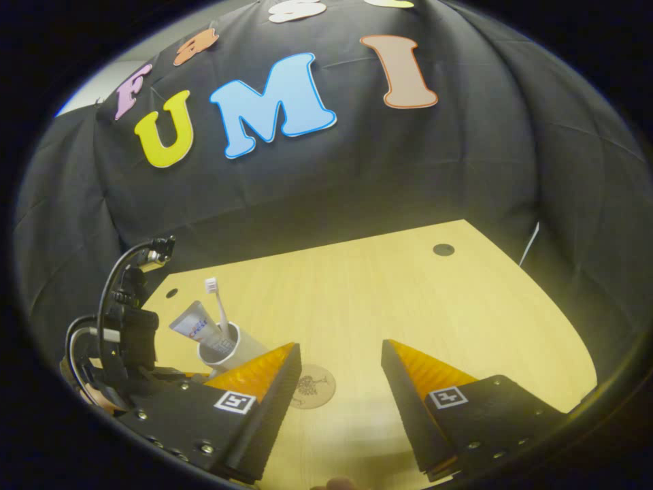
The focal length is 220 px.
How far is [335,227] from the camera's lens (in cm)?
64.4

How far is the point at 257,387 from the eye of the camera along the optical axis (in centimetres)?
8.3

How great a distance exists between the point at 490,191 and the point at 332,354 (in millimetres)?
635

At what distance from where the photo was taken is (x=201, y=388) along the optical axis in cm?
6.6

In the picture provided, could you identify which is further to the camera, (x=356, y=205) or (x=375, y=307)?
(x=356, y=205)

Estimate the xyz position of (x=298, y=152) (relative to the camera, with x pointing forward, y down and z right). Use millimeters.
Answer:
(530, -278, -77)

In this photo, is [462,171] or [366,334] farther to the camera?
[462,171]

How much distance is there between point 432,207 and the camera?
57.9 centimetres

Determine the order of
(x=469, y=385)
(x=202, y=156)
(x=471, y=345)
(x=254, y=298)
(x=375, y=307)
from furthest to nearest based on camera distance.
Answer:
(x=202, y=156)
(x=254, y=298)
(x=375, y=307)
(x=471, y=345)
(x=469, y=385)

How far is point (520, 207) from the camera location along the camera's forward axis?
477 millimetres

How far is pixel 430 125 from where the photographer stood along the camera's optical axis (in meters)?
0.440

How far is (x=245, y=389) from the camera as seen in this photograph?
0.080 metres

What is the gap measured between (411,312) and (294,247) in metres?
0.444

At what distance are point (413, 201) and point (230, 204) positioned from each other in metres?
0.547

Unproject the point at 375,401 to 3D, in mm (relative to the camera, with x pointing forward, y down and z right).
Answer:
(214, 238, 62)

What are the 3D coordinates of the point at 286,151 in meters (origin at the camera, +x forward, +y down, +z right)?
(0.530, -0.284, -0.109)

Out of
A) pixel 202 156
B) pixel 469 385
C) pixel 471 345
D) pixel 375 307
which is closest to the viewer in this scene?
pixel 469 385

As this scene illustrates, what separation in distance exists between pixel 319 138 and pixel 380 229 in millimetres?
344

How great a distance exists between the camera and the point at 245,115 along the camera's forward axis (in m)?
0.477

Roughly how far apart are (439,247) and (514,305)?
266 mm

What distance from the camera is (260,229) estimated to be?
0.663 meters

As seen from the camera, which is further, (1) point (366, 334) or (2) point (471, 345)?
(1) point (366, 334)

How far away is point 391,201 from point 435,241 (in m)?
0.176
